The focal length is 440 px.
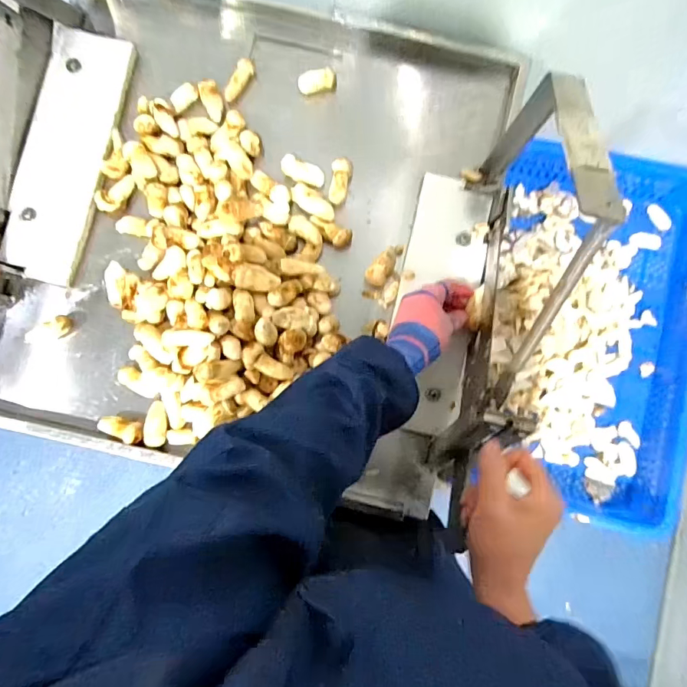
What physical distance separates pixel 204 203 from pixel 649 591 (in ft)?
5.11

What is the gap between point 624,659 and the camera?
50.09 inches

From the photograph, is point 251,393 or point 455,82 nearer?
point 251,393

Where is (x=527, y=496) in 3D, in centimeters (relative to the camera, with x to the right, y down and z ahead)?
(13.8, 11.4, 33.0)

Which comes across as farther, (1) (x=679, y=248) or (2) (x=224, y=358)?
(1) (x=679, y=248)

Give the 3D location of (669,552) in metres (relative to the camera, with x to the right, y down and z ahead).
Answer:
(0.944, 0.605, 1.283)

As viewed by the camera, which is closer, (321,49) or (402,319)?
(402,319)

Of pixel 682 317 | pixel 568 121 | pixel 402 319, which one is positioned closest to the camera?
pixel 568 121

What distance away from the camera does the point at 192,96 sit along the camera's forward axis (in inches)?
22.21

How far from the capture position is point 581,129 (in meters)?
0.33

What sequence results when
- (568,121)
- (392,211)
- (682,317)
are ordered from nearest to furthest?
(568,121) → (392,211) → (682,317)

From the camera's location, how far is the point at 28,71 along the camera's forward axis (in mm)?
531

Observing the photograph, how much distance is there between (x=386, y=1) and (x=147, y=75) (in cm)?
32.8

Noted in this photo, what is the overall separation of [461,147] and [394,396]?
36.2 cm

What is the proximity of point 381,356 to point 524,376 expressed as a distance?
436 millimetres

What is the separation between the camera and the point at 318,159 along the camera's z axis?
0.57 meters

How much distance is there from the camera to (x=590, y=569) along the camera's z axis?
1338 millimetres

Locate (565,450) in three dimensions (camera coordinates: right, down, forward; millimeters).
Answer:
(385, 185, 767)

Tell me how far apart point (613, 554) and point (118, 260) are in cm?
152.3

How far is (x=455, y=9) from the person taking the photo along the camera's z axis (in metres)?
0.57

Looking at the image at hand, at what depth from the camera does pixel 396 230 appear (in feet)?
1.87

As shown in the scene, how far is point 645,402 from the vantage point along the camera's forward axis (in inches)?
30.77

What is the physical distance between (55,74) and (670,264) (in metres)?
1.01
